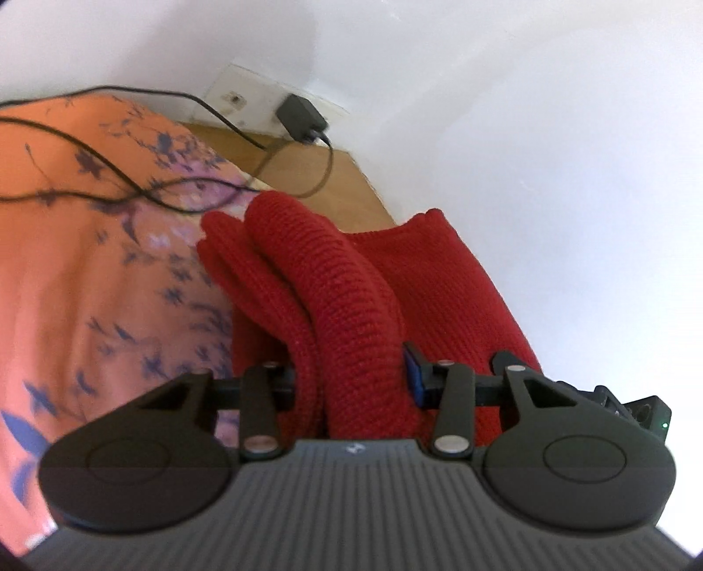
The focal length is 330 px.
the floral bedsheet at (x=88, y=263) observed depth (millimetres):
173
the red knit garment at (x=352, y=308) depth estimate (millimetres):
121
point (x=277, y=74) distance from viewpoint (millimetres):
358
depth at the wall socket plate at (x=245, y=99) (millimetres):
362
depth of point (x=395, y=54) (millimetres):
440
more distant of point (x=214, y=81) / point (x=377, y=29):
point (x=377, y=29)
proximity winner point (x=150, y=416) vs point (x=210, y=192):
point (x=150, y=416)
